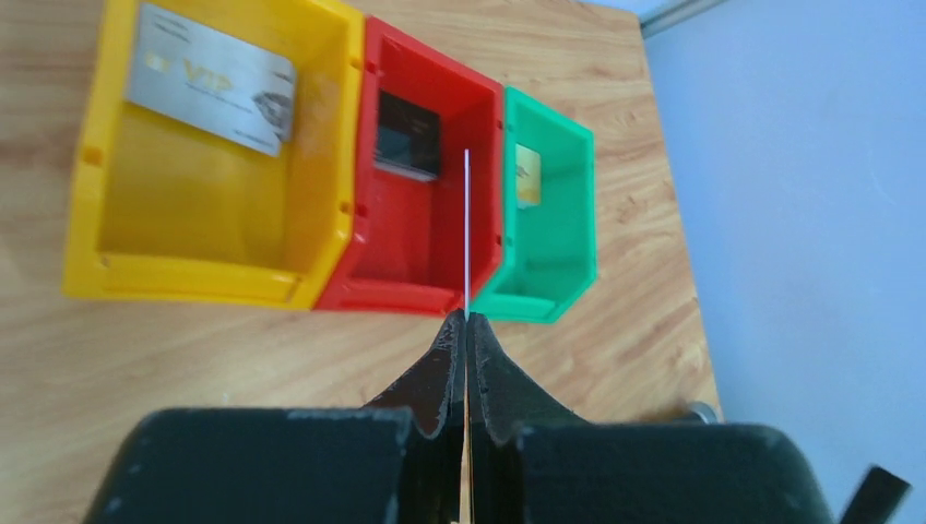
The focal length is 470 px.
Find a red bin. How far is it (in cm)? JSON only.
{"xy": [381, 294], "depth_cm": 31.2}
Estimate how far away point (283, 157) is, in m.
0.319
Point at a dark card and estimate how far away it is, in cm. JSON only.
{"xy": [408, 135], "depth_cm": 36.8}
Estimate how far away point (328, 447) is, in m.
0.032
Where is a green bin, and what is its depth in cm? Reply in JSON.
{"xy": [545, 299], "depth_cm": 42.6}
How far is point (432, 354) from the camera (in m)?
0.106
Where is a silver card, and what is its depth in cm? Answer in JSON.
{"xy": [214, 76], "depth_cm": 28.4}
